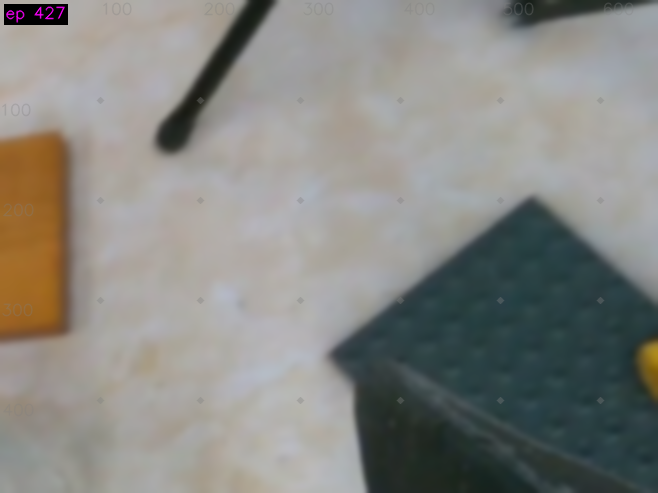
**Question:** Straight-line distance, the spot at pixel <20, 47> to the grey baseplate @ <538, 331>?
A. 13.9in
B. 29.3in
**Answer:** A.

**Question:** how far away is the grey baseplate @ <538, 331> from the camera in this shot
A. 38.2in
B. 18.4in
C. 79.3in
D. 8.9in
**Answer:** B.

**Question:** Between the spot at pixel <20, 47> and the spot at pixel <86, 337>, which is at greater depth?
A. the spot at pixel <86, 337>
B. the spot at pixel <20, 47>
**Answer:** B.

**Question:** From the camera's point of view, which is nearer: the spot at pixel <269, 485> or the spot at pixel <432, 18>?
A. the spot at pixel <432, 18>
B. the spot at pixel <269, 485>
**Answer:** B.

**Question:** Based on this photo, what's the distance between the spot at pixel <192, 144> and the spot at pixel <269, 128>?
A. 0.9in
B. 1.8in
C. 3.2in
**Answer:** B.

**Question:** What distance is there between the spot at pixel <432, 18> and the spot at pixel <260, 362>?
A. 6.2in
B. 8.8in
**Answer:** B.

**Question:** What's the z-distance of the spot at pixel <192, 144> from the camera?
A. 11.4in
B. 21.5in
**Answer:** B.

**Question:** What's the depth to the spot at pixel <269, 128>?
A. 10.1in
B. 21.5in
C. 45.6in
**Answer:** B.

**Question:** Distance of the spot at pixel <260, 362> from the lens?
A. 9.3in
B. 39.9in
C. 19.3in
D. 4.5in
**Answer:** C.

